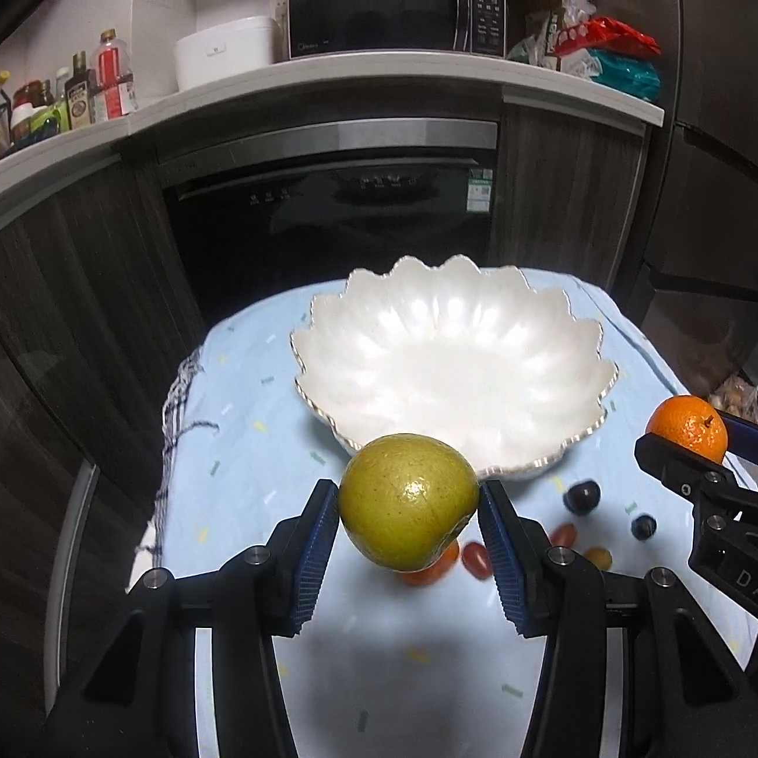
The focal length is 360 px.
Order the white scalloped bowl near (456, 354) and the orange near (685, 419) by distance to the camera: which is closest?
the orange
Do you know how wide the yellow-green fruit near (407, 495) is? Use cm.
4 centimeters
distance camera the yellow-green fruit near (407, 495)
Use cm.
10 centimeters
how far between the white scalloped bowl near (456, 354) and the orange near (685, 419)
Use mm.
260 millimeters
